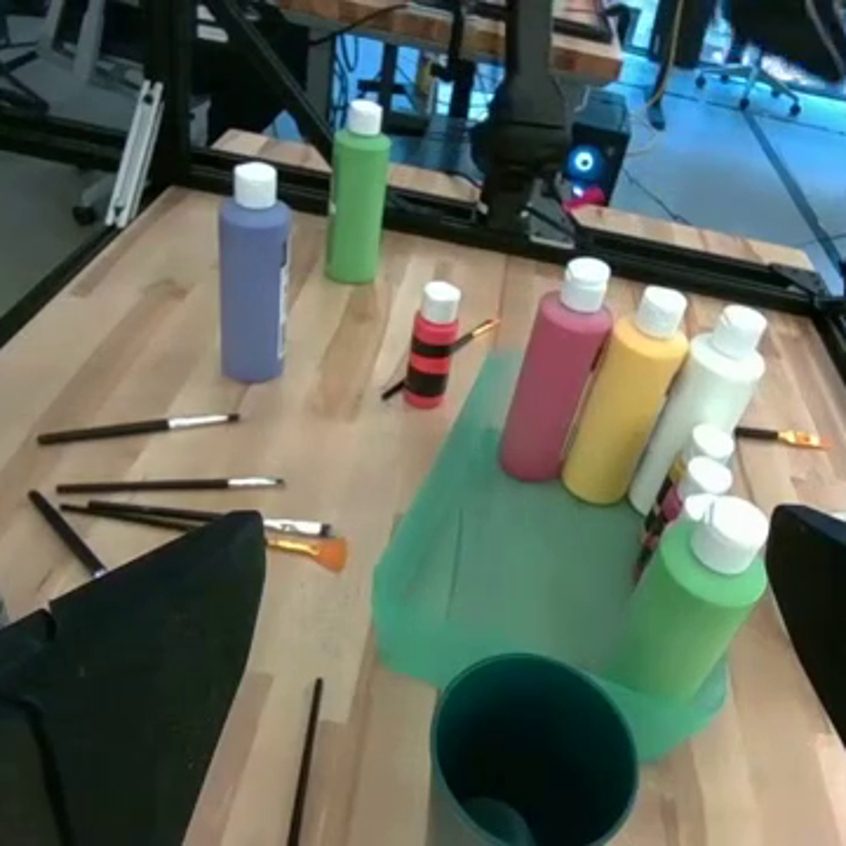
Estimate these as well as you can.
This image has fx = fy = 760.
**Question:** the pink paint bottle near <574, 320> how wide
In cm, please.
**Answer:** About 4.5 cm

**Question:** Width of the purple bottle near <257, 215> please. In cm, please.
**Answer:** About 4.5 cm

**Question:** Quick one: is the yellow bottle near <642, 356> under 8 cm wide?
**Answer:** Yes

**Question:** Can you estimate how far the yellow bottle near <642, 356> is from the pink paint bottle near <574, 320>? In cm, please.
**Answer:** About 4.7 cm

